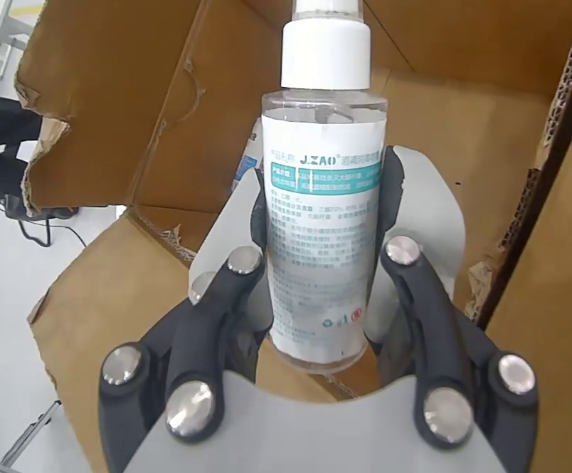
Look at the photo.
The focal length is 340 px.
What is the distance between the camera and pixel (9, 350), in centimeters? Looks like 256.7 centimeters.
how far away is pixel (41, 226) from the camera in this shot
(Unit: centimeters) That's 239.2 centimeters.
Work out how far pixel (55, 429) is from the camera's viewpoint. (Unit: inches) Roughly 82.7 inches from the viewpoint.
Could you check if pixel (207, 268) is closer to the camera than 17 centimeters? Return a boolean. True
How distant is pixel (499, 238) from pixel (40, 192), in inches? Roughly 14.3 inches in a straight line.
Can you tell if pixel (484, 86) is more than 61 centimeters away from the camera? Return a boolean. False
